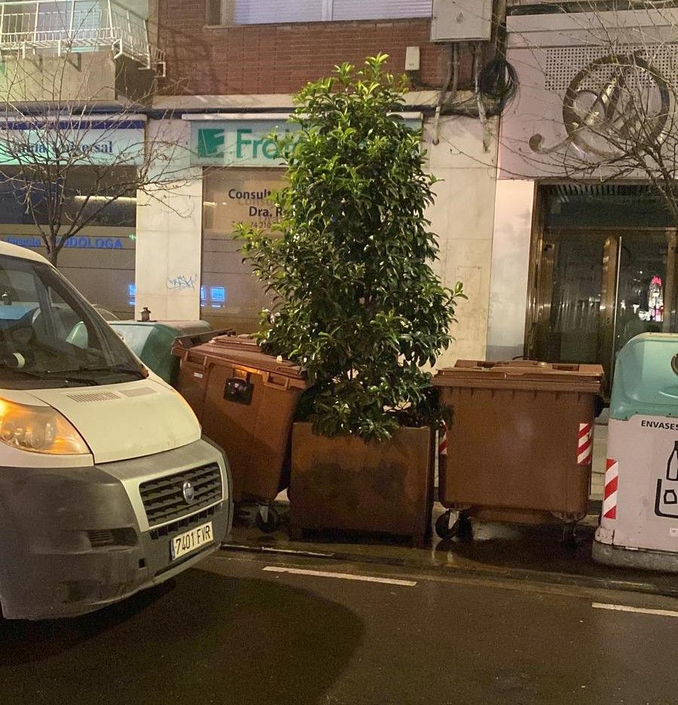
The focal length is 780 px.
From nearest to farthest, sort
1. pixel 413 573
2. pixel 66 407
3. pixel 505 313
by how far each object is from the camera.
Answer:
pixel 66 407, pixel 413 573, pixel 505 313

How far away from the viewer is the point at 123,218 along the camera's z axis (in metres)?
12.8

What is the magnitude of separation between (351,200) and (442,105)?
5936mm

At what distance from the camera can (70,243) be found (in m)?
13.0

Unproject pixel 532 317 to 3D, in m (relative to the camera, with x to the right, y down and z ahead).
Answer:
(2.91, -0.53, 11.70)

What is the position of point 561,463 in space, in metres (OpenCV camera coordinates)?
(1.70, 0.85, 5.95)

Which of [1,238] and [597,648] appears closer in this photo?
[597,648]

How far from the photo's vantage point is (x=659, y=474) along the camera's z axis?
553 centimetres

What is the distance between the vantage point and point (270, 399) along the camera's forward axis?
6.16 metres

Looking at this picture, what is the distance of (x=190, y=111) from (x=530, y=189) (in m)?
5.36

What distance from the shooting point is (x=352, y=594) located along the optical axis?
16.5 feet

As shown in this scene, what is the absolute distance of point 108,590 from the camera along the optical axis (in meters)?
3.59

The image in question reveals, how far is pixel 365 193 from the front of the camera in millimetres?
6059

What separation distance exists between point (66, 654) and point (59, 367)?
4.91ft

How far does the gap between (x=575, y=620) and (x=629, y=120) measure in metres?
4.92

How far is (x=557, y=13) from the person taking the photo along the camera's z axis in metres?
10.7

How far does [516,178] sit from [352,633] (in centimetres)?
820

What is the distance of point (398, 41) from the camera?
37.9 feet

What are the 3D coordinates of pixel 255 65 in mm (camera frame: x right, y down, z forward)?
(-1296, -4422, 12039)

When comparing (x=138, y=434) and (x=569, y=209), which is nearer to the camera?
(x=138, y=434)

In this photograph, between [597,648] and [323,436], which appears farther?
[323,436]

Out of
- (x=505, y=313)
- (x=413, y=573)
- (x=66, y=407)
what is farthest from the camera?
(x=505, y=313)

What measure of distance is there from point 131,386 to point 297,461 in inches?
84.1
